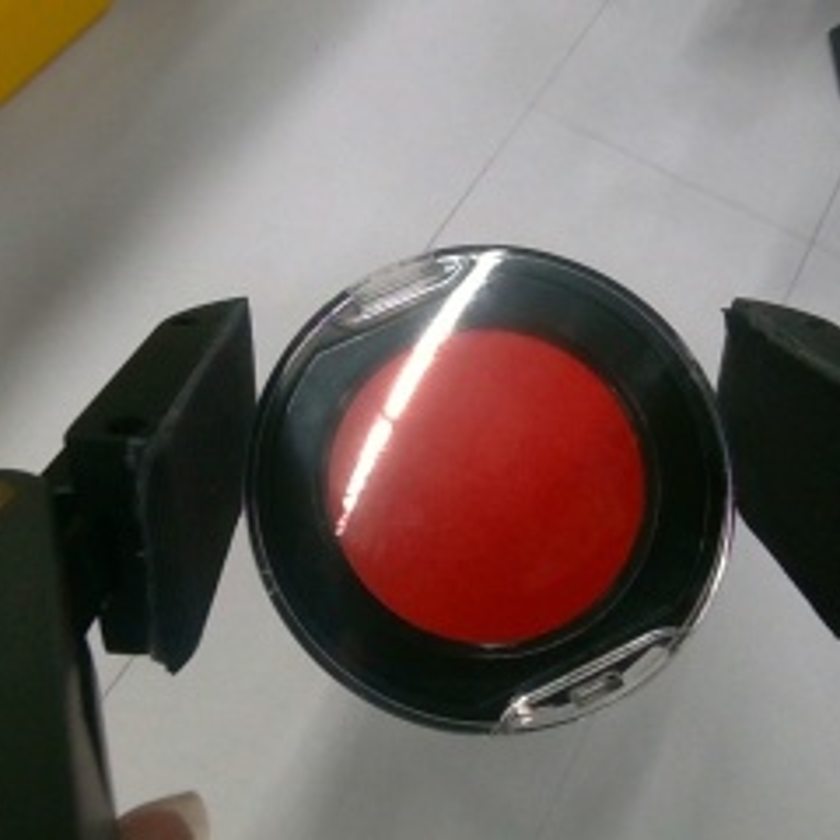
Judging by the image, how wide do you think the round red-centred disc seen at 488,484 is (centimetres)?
3.6
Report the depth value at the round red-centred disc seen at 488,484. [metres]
0.089
